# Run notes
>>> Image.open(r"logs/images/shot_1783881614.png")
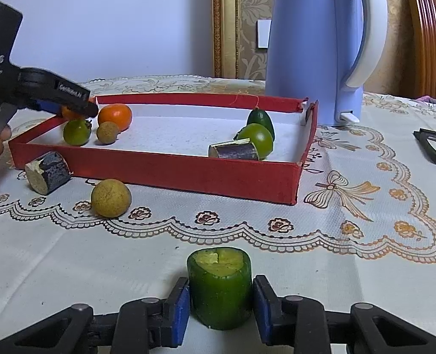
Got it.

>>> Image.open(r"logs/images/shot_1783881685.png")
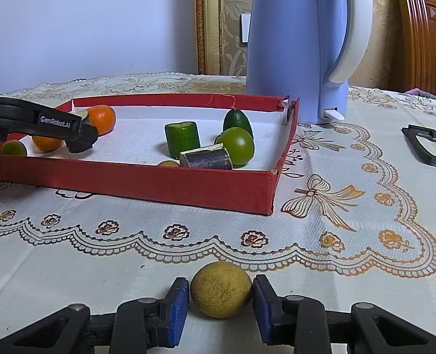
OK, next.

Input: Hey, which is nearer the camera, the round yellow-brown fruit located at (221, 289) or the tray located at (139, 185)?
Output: round yellow-brown fruit
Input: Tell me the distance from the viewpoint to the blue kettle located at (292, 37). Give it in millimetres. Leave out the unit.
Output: 363
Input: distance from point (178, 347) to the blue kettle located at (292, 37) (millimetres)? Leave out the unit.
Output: 361
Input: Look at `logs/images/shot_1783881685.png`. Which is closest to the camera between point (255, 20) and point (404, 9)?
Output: point (255, 20)
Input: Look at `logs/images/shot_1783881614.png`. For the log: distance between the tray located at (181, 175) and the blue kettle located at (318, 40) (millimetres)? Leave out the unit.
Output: 266
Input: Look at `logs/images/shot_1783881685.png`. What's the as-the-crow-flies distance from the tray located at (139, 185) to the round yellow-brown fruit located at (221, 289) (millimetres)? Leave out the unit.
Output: 126
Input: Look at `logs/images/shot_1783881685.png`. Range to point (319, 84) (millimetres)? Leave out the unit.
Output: 380
